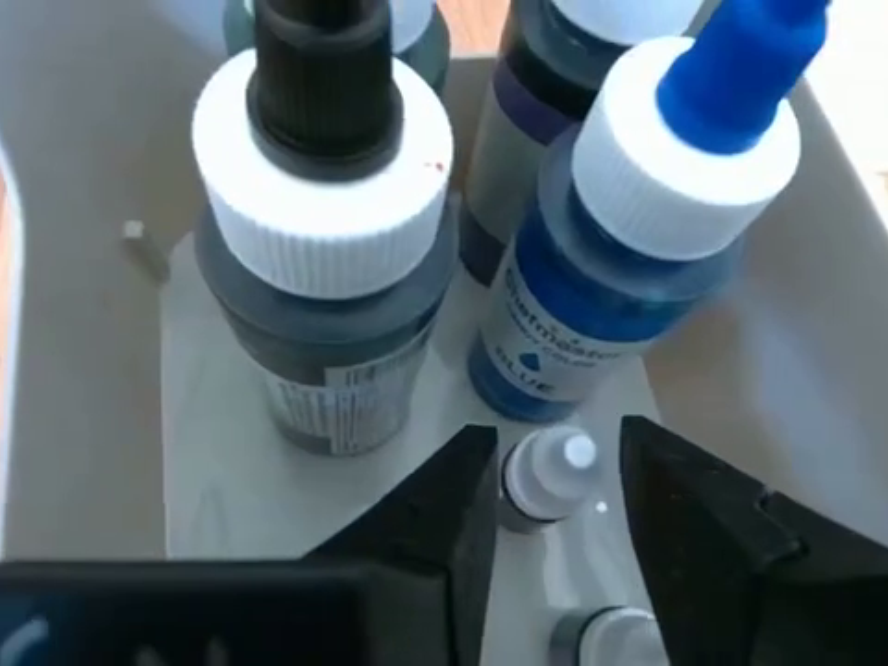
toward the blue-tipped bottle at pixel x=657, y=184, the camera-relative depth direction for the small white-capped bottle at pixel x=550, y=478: closer
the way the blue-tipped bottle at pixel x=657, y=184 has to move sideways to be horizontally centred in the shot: left.
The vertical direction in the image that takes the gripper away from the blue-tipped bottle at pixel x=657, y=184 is down.
